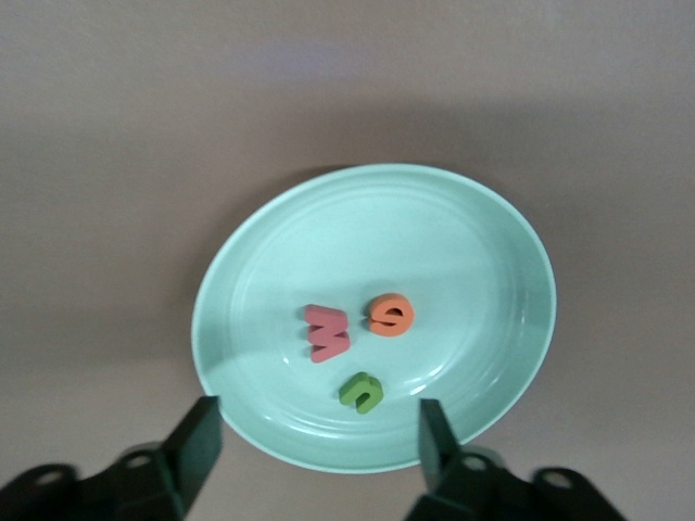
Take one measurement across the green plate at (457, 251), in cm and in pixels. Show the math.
Actual span ≈ 19.4 cm
Edges: (204, 390), (542, 245)
Span in the image = √((542 − 204)² + (390 − 245)²) = 368 px
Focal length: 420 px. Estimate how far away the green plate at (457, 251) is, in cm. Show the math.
Distance from the camera = focal length × actual span / span in the image = 420 × 19.4 / 368 = 22.1 cm
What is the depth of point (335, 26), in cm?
18.7
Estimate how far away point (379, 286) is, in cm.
23.9
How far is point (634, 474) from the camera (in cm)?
34.7
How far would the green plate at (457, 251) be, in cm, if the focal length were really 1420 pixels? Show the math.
Distance from the camera = focal length × actual span / span in the image = 1420 × 19.4 / 368 = 74.9 cm
